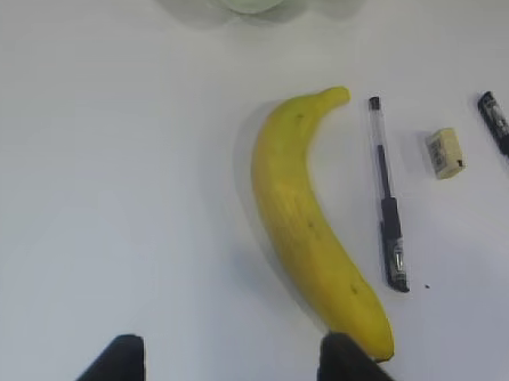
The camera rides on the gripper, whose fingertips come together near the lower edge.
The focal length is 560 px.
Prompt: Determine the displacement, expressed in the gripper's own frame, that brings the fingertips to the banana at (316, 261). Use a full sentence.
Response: Using the gripper's own axes, the move from the fingertips to the banana at (316, 261) is 2.2 in right, 2.9 in down and 8.6 in forward.

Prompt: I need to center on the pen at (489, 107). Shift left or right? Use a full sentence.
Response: In the photo, the pen at (489, 107) is found to the right of the gripper.

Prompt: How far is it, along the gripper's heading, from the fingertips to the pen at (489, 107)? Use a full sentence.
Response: Counting only the direction the gripper points, the pen at (489, 107) is ahead of the jaw tips by 13.6 in.

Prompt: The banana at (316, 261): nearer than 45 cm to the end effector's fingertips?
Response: Yes

